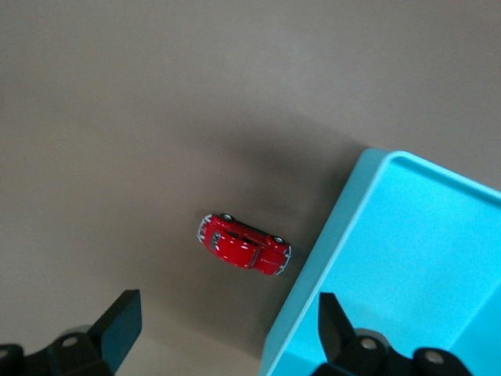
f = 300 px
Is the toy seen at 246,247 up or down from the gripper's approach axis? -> Down
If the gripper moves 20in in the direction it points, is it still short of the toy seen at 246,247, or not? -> No
